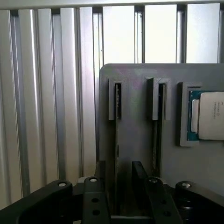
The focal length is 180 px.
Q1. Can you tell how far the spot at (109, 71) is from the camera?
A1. 17.2cm

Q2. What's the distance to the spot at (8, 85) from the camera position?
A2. 18.0cm

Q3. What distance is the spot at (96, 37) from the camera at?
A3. 17.9cm

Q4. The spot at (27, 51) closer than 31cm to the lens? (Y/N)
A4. Y

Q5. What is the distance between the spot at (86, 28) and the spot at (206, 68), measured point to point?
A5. 11.8cm

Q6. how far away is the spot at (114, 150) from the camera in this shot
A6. 17.4cm

